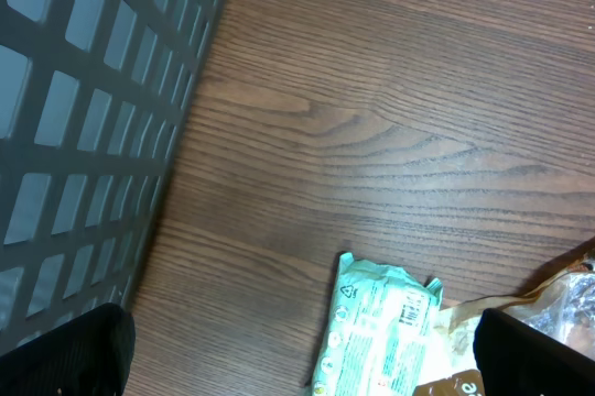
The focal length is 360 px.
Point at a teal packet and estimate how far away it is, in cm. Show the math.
Location: (383, 308)
Edge pixels: (328, 323), (424, 348)
Size in pixels = √((424 − 328)² + (348 − 323)²) = 99 px
Physical size ≈ 7.0 cm
Depth = focal length × physical size / size in pixels = 360 × 7.0 / 99 = 25.5 cm
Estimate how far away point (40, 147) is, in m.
0.14
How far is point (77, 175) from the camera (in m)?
0.17
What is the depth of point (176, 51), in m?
0.23
